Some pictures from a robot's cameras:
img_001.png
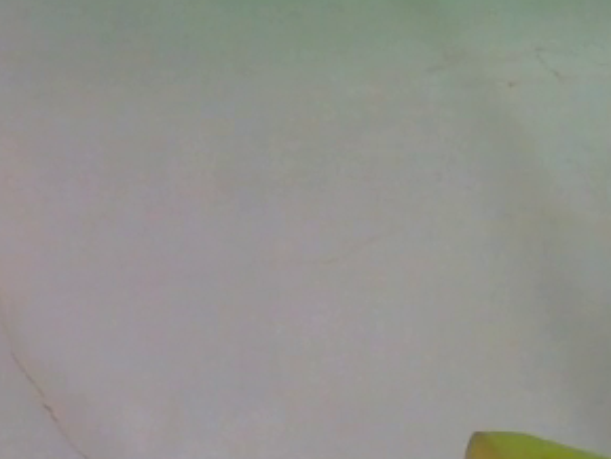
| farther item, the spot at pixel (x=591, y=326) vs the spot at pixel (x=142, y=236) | spot at pixel (x=142, y=236) |
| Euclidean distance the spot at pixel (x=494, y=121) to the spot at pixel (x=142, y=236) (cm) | 9.1 |
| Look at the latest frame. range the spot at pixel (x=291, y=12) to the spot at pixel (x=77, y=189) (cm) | 7.6 |
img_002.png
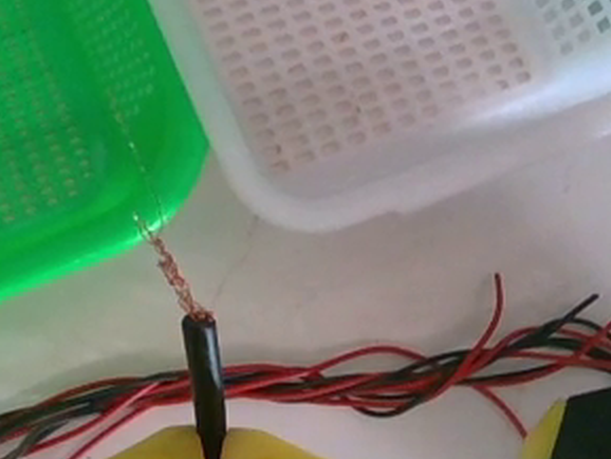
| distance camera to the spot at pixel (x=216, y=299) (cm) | 42.9 |
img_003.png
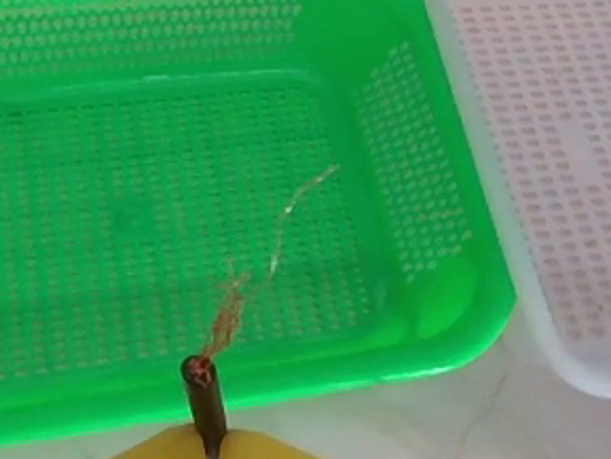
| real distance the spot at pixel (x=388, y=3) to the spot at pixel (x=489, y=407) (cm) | 25.0 |
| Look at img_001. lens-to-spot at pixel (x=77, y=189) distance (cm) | 21.8 |
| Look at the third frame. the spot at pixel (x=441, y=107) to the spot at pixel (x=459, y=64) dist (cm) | 2.8 |
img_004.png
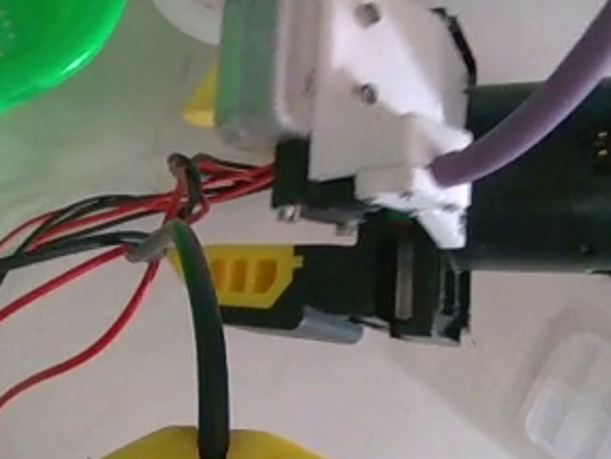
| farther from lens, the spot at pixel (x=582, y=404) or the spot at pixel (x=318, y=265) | spot at pixel (x=582, y=404) |
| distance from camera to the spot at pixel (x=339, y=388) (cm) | 43.5 |
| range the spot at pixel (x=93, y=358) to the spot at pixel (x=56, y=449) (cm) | 4.5 |
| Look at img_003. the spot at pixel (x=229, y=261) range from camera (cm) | 51.2 |
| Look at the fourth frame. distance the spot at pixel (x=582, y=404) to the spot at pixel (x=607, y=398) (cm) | 1.6 |
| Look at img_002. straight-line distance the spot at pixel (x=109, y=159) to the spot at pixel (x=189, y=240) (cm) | 5.9 |
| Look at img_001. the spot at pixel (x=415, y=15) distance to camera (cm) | 17.9 |
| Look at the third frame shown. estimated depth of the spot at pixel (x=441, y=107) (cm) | 47.8 |
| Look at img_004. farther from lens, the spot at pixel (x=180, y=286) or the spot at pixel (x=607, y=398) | spot at pixel (x=607, y=398) |
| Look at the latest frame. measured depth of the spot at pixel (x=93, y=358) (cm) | 39.9 |
